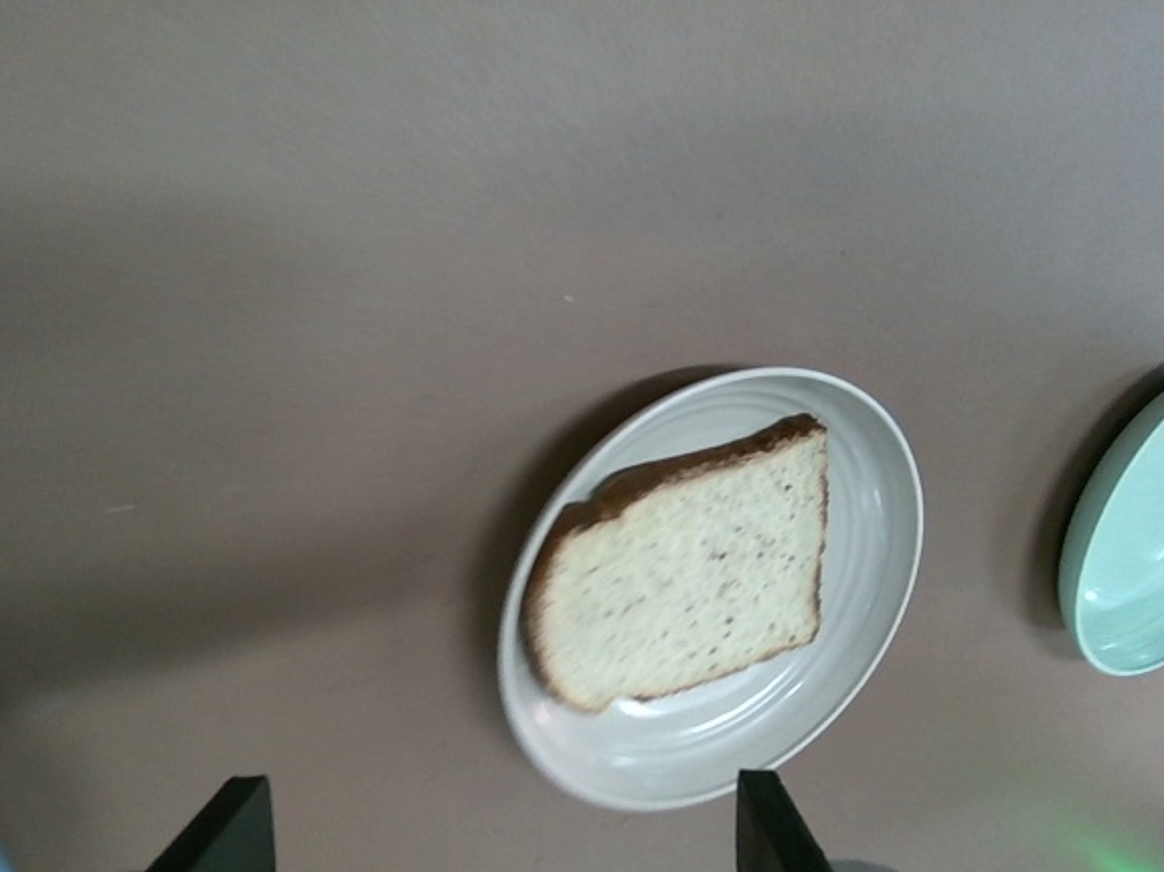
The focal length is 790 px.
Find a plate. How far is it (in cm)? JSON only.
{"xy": [667, 753], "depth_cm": 35.2}
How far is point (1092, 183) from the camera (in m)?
0.351
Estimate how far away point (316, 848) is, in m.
0.312
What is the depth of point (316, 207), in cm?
23.1
